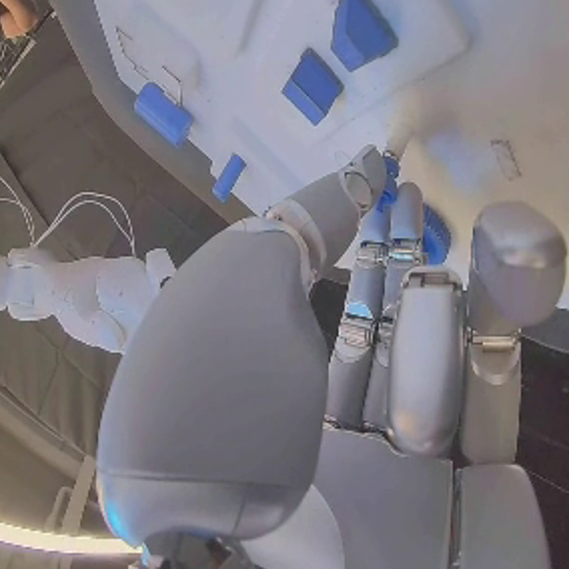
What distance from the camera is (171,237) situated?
1144mm

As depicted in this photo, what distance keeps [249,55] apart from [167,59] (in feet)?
0.244

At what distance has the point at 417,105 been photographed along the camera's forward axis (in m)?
0.100

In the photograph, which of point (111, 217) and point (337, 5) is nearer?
point (337, 5)

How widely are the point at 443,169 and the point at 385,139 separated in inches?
1.29

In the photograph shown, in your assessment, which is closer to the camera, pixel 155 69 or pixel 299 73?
pixel 299 73

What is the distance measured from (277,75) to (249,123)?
7.3 centimetres

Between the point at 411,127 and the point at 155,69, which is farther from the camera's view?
the point at 155,69

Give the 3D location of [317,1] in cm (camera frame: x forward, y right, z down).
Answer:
(8.1, 1.1, -8.6)

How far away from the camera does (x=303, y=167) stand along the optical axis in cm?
20.4

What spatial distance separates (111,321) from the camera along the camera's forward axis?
31.2 centimetres

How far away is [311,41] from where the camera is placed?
0.325ft

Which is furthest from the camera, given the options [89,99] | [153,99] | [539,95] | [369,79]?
[89,99]

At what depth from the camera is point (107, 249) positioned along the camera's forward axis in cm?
110.5

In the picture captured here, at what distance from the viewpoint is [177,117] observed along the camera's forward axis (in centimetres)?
25.6

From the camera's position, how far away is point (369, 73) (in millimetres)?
95

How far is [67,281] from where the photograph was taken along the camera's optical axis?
0.317 m

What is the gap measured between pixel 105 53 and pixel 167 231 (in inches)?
35.25

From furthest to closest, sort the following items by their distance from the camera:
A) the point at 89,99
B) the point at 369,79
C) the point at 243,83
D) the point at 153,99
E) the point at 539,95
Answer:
the point at 89,99, the point at 153,99, the point at 243,83, the point at 369,79, the point at 539,95

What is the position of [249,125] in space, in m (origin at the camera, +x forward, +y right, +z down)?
(0.204, -0.029, -0.102)

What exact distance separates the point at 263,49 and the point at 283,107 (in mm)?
35

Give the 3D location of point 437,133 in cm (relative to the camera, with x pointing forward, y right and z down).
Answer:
(10.4, 6.9, -5.5)

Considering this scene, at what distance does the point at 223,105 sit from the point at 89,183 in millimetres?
1240
